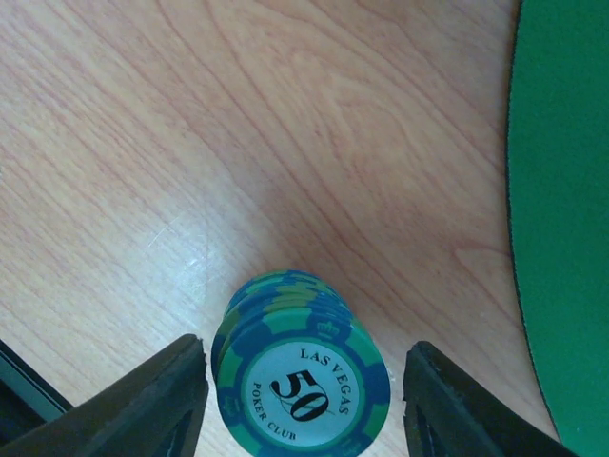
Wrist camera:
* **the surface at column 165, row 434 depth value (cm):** 7.1
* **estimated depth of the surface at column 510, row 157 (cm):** 10.3
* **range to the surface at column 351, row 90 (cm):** 10.4
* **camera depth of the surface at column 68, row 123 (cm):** 10.9
